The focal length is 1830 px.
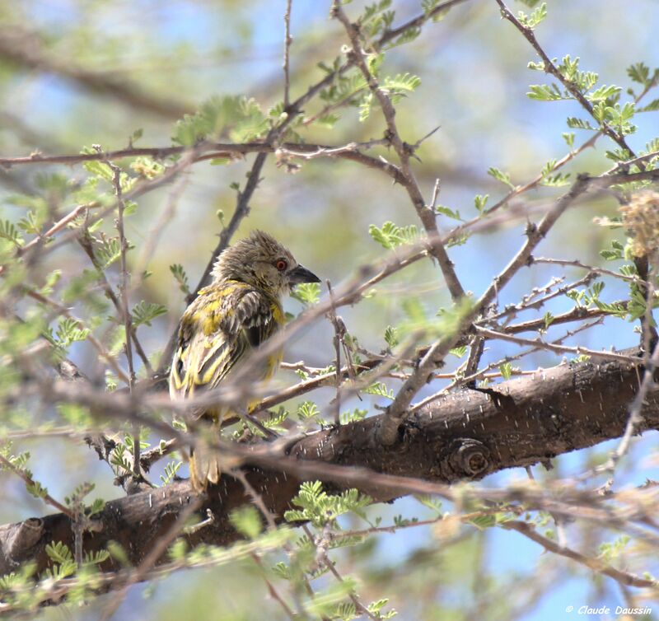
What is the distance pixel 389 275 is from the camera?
685 cm

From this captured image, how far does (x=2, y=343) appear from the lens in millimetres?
4469

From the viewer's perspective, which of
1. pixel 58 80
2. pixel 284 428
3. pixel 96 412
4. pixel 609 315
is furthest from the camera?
pixel 58 80

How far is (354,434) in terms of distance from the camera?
805 centimetres

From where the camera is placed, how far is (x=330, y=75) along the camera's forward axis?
7.60 meters

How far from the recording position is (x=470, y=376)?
300 inches

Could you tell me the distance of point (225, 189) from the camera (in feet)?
63.9

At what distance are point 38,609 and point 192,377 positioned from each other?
442 cm

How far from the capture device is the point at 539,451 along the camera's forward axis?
7.69 meters

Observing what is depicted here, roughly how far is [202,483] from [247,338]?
363 centimetres

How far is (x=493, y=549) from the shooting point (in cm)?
1075

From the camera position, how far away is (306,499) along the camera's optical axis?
6.91 m

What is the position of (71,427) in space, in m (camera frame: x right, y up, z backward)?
(-0.74, -0.34, -5.28)

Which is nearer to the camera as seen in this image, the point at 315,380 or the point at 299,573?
the point at 299,573

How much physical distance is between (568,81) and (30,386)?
11.9 ft

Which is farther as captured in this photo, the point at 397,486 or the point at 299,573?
the point at 299,573

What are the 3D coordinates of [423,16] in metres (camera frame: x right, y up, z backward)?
(0.39, 1.21, -7.50)

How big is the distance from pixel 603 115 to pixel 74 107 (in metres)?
13.5

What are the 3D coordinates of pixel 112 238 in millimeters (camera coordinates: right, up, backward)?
(-1053, 350, -8883)

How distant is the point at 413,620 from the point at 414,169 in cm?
1006

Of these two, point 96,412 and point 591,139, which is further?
point 591,139

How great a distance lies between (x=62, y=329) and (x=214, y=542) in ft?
3.80

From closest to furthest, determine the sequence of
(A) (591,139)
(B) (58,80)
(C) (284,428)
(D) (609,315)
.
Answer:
(A) (591,139)
(D) (609,315)
(C) (284,428)
(B) (58,80)
